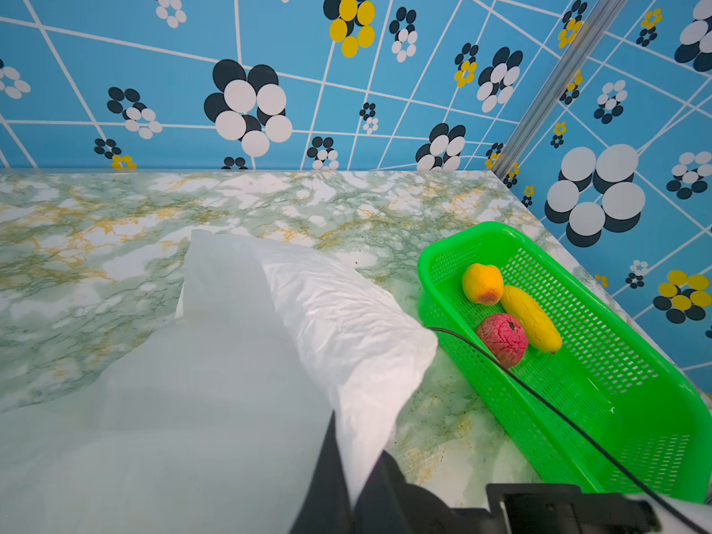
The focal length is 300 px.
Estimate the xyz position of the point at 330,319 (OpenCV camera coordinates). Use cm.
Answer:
(-1.0, 1.9, 11.8)

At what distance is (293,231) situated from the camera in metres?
0.53

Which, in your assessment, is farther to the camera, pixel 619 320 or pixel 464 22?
pixel 464 22

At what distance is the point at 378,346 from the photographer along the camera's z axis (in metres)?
0.10

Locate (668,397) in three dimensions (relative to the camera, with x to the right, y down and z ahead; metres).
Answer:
(0.425, 0.166, 0.432)

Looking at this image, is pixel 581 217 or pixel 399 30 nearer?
pixel 399 30

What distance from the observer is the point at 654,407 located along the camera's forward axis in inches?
17.55

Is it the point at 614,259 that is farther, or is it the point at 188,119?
the point at 614,259

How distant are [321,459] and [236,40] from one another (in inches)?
22.61

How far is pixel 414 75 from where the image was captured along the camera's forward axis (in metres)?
0.61

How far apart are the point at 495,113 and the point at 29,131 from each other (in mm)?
952

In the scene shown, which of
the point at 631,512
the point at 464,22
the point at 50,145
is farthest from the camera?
the point at 464,22

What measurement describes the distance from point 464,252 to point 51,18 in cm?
67.4

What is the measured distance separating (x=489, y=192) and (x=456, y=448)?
0.62m

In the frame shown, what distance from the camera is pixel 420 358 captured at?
0.10 meters

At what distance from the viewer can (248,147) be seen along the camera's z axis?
0.59 meters

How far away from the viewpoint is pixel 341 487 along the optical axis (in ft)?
0.22

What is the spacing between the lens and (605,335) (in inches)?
18.91

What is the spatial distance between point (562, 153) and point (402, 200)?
45.2 centimetres

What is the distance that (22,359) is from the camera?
0.32 metres

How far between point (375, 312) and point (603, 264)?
835mm

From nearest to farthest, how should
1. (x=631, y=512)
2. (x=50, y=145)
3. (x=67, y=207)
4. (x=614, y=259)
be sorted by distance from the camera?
(x=631, y=512) → (x=67, y=207) → (x=50, y=145) → (x=614, y=259)

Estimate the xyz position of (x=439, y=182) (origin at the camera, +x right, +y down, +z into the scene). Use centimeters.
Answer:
(21.5, -20.4, 76.4)
